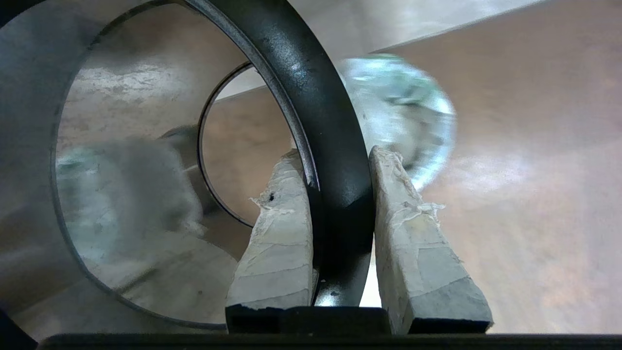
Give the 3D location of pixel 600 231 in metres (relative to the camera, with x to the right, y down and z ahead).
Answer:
(0.669, 0.128, 0.724)

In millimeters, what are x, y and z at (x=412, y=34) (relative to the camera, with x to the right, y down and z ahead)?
(234, -336, 736)

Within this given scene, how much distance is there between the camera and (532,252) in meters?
0.744

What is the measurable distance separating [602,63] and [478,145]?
0.340 metres

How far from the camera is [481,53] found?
733 millimetres

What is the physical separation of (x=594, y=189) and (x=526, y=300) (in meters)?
0.303

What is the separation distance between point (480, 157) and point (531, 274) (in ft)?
1.011

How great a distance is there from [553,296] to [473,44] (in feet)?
2.072

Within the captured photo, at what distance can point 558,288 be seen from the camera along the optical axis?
74.8 cm

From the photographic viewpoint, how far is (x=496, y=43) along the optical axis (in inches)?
28.70

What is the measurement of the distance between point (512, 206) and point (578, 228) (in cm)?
15.7

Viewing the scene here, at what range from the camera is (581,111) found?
742 mm

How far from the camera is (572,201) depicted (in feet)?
2.380

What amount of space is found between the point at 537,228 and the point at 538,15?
19.56 inches

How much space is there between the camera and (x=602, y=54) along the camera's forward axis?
73.0cm

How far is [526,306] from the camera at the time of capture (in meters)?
0.758

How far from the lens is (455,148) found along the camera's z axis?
2.441 ft

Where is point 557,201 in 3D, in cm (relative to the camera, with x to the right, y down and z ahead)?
(57.2, 5.7, 72.8)
